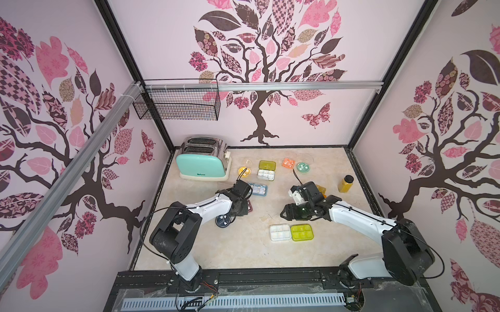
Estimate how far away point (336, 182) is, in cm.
106.1
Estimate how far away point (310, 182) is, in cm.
71.1
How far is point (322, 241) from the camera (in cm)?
85.6
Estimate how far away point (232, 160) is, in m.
1.156
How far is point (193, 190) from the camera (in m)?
1.038
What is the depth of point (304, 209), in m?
0.743
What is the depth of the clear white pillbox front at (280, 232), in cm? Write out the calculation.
Opposite edges: (269, 232), (290, 232)
Actual size ≈ 9.8 cm
Apparent size = 290 - 269 = 21 px
Focal length ≈ 190 px
Depth = focal length * actual size / apparent size = 190 * 9.8 / 21 = 88.7 cm
